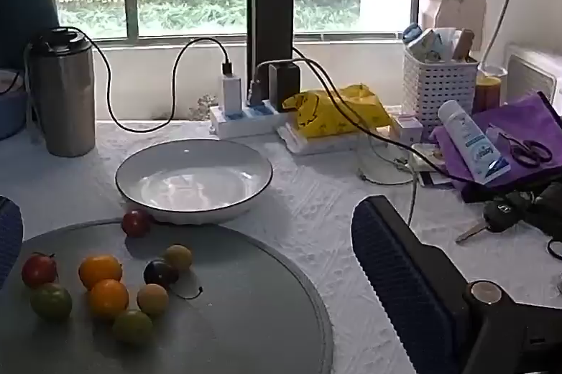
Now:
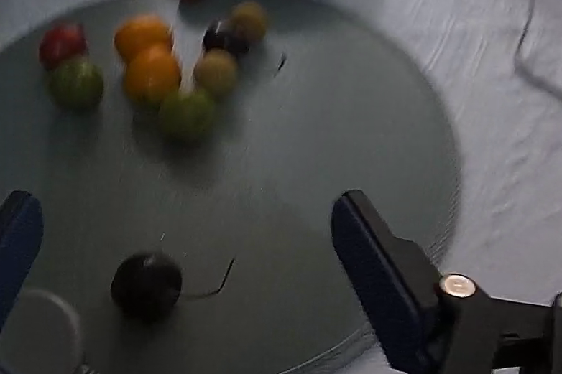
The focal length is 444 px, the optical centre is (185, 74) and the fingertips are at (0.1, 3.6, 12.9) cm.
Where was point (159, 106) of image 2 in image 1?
[113, 321]
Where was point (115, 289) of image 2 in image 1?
out of view
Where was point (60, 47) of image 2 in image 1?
[38, 273]
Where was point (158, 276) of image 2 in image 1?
out of view
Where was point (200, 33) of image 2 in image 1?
[141, 266]
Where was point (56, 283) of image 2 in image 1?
out of view
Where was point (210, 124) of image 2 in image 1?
[149, 334]
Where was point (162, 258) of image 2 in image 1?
out of view
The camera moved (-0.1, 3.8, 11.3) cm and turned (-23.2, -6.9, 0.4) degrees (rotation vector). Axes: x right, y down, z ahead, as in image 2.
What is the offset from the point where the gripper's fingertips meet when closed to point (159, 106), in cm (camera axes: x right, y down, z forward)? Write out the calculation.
In image 1: (113, 321)
Lens distortion: too large to triangulate
Estimated depth ~ 24.6 cm
Right of the camera = (x - centre x) * depth / focal length = (159 - 185) * 24.6 / 444 = -1.4 cm
Down from the camera = (y - centre y) * depth / focal length = (106 - 74) * 24.6 / 444 = 1.8 cm
From the fingertips = (right, down, depth) - fingertips = (-1.4, 1.8, 24.6) - (0.1, 3.6, 12.9) = (-1.5, -1.8, 11.7) cm
Between the fingers? no
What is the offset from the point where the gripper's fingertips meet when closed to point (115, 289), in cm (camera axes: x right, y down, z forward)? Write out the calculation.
In image 1: out of view, so can't triangulate
Estimated depth ~ 15.5 cm
Right of the camera ~ -2.7 cm
Down from the camera ~ 8.3 cm
From the fingertips = (right, down, depth) - fingertips = (-2.7, 8.3, 15.5) - (0.1, 3.6, 12.9) = (-2.8, 4.7, 2.6) cm
Between the fingers? no
